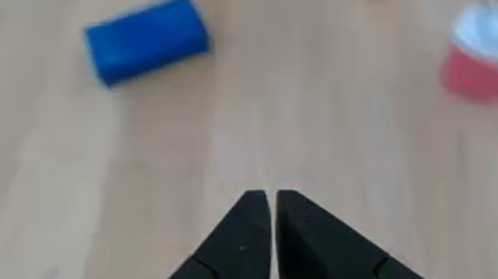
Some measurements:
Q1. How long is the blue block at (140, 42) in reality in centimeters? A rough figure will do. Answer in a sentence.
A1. The estimate for the length of the blue block at (140, 42) is 6 cm.

